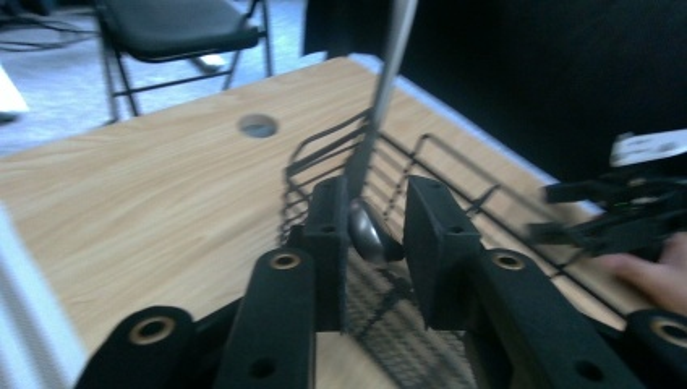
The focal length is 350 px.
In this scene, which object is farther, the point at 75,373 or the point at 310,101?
the point at 310,101

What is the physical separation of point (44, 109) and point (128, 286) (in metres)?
1.356

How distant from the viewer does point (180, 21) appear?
920 mm

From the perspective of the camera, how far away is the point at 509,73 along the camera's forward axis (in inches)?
47.00

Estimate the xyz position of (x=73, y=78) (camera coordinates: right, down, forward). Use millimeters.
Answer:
(-1065, -459, 1376)

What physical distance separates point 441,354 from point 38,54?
1.893 metres

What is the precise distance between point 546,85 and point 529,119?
0.407 feet

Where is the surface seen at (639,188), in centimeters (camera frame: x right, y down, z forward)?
(28.6, -0.6, 33.8)

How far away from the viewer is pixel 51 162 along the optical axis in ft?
1.105

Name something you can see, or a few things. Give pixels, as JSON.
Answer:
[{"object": "spoon", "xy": [368, 232]}]

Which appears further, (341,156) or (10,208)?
(341,156)

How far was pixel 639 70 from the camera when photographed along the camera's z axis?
940 mm

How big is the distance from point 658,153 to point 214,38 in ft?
3.100

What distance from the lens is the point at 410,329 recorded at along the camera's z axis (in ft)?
0.954

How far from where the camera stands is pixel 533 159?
4.092 feet

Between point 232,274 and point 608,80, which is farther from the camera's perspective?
point 608,80

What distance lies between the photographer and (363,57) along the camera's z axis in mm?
1593

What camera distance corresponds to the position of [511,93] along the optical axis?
47.88 inches
